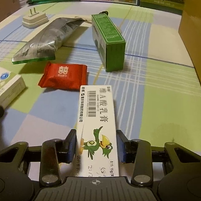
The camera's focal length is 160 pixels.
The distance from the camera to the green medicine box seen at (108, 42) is 21.3 centimeters.
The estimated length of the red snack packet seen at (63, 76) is 6.6 centimeters.
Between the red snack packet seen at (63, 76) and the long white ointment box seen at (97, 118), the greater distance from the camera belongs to the red snack packet.
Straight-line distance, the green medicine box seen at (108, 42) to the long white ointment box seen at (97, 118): 12.0 centimeters.
